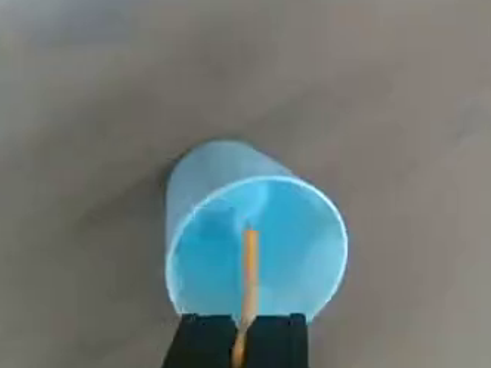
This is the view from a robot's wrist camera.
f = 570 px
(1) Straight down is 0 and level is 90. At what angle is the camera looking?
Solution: 24°
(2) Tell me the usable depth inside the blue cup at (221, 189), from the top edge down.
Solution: 0.080 metres
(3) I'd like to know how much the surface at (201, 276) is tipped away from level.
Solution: 80°
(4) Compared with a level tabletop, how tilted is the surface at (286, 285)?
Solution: 86°
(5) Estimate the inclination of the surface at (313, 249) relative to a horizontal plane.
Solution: 84°
